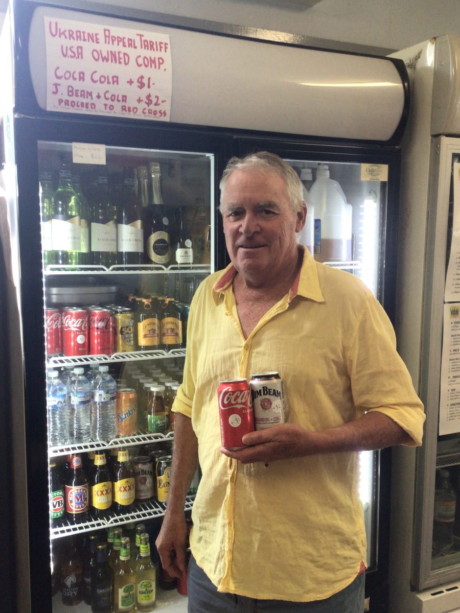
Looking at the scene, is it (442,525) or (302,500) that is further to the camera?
(442,525)

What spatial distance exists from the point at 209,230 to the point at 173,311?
0.37 meters

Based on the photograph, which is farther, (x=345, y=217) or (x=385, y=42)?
(x=385, y=42)

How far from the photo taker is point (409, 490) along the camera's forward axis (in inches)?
85.0

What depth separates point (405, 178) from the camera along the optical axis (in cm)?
216

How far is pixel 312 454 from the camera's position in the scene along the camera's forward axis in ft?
4.06

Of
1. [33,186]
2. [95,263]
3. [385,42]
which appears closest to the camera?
[33,186]

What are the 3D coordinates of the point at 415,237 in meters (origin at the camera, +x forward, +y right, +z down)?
(2.11, 0.76, -0.28)

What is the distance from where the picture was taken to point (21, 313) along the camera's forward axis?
5.16ft

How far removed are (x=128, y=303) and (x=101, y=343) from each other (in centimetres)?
25

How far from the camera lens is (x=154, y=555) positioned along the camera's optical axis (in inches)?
85.9

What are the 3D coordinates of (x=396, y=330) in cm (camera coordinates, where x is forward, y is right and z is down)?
(222, 72, 10)

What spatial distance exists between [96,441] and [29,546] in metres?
0.42

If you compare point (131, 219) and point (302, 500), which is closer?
point (302, 500)

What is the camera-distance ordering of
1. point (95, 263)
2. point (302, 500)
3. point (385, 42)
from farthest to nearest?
point (385, 42), point (95, 263), point (302, 500)

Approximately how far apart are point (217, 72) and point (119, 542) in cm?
176

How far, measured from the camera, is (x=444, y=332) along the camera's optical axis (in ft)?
6.86

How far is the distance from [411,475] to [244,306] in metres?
1.23

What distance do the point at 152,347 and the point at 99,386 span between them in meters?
0.25

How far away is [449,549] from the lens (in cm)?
232

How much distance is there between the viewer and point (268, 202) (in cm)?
133

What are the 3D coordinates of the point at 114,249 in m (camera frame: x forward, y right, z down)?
(2.00, -0.45, -0.22)

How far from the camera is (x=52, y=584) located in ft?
6.39
